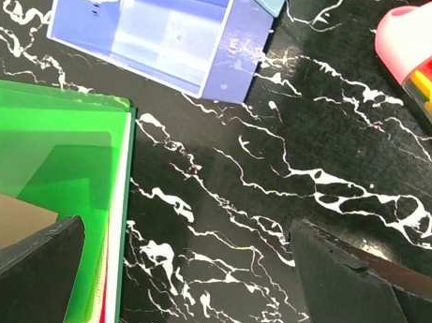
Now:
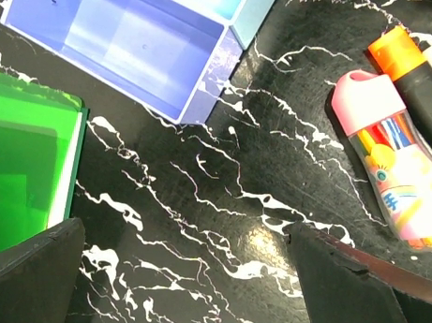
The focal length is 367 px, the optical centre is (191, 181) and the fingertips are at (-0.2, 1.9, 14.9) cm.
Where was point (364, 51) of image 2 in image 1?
out of view
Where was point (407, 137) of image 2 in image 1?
out of view
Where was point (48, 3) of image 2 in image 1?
[89, 14]
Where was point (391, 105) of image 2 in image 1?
out of view
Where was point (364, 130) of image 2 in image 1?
[416, 71]
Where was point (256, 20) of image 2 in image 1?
out of view
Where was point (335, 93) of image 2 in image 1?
[377, 36]
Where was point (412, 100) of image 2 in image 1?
out of view
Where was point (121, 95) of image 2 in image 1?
[162, 87]
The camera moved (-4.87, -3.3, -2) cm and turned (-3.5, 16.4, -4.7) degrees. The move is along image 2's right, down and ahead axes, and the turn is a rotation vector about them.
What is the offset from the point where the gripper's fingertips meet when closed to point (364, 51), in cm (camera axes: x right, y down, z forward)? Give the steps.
Same point in image 1: out of view, so can't triangulate
Depth ≈ 28.3 cm
Right of the camera ≈ 13.5 cm
Down from the camera ≈ -10.2 cm
Offset = (right, down, depth) - fingertips = (13.5, -10.2, 28.3) - (-0.2, 1.9, 14.9) = (13.7, -12.1, 13.4) cm
Between the fingers? no
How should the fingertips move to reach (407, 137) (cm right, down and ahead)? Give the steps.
Same point in image 1: out of view, so can't triangulate
Depth ≈ 24.5 cm
Right of the camera ≈ 14.6 cm
Down from the camera ≈ -3.0 cm
Offset = (right, down, depth) - fingertips = (14.6, -3.0, 24.5) - (-0.2, 1.9, 14.9) = (14.8, -4.9, 9.6) cm
Between the fingers? no
